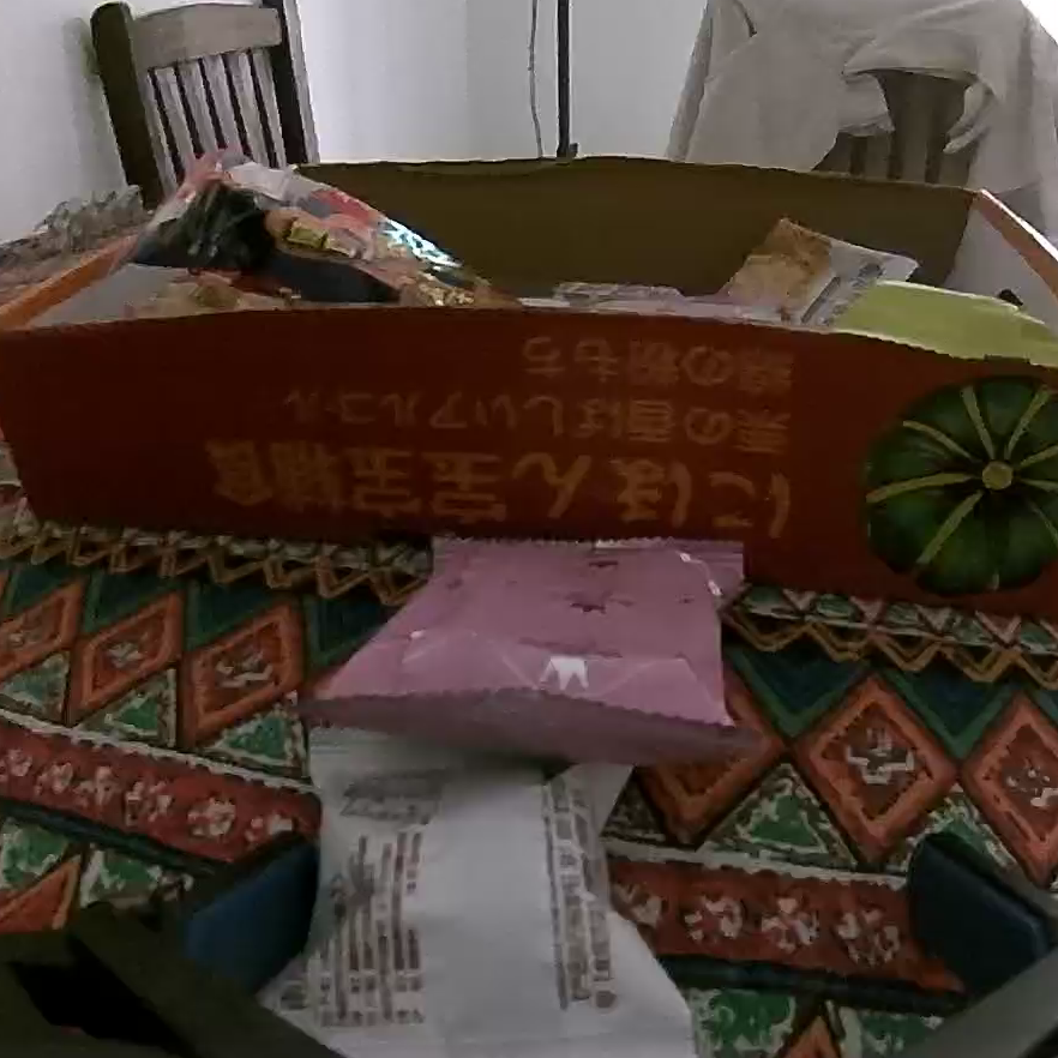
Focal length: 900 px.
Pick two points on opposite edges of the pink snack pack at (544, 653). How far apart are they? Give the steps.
True size ≈ 6.5 cm
Endpoints: (357, 651), (722, 655)
Size in the image = √((722 - 357)² + (655 - 651)²) = 365 px
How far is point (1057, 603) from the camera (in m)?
0.210
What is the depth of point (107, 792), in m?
0.168
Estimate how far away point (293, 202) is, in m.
0.253
